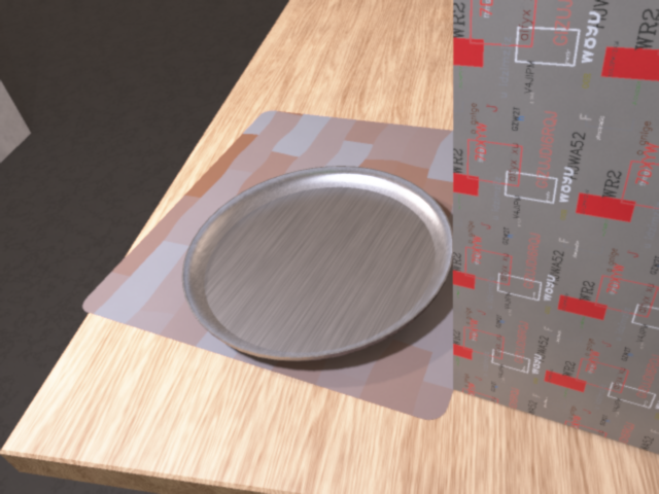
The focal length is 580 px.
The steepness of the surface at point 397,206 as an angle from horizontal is 2 degrees.
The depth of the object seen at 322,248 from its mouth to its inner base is 1.3 cm.
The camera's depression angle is 42 degrees.
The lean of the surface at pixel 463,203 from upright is 0 degrees.
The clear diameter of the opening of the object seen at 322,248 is 20.9 cm.
